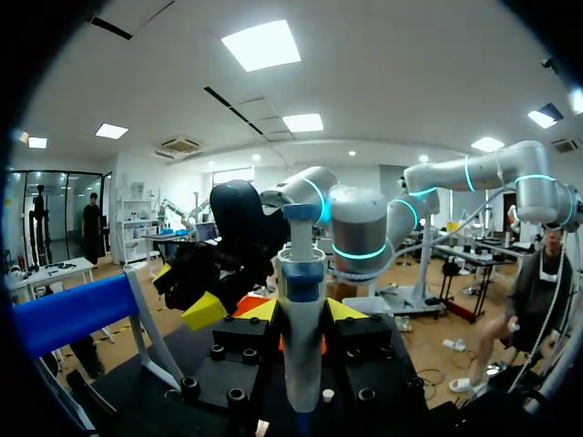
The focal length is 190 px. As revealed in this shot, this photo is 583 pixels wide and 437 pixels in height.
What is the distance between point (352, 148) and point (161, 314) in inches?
176.97

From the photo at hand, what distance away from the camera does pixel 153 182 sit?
3850mm

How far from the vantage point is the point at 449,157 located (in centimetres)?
333.8

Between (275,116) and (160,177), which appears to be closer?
(275,116)

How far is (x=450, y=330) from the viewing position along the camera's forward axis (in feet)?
4.358

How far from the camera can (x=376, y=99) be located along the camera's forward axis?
201.3cm

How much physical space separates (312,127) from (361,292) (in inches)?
109.96

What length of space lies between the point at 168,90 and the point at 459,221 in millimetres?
5579

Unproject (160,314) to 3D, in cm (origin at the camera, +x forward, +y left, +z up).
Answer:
(160.7, 159.0, -98.6)

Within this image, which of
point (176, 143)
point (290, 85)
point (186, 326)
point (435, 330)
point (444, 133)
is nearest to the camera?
point (186, 326)

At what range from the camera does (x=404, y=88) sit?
5.300 feet

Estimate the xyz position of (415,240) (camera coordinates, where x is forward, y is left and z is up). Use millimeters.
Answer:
(4078, -2773, -313)

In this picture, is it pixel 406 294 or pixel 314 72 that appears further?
pixel 406 294

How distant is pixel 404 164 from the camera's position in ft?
15.202

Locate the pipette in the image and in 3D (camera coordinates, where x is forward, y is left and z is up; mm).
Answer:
[301,336], at (100, 0, -63)

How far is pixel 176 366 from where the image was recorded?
0.787ft

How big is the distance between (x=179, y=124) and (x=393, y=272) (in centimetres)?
474.4

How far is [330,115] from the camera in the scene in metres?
2.609
